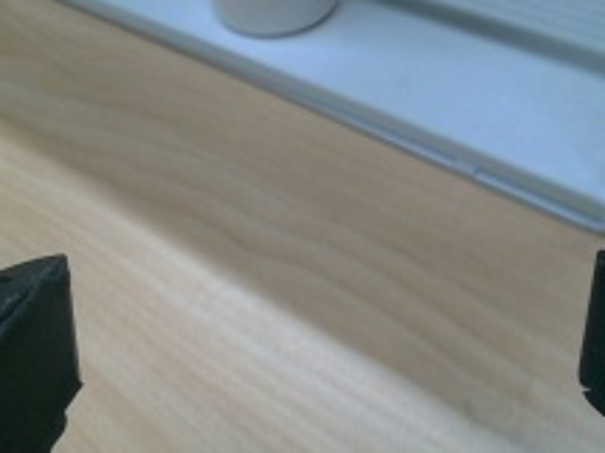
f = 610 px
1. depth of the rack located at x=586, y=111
249 millimetres
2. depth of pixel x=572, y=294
218 millimetres
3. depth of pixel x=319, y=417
192 millimetres
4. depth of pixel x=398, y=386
198 millimetres
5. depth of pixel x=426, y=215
245 millimetres
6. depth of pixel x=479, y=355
204 millimetres
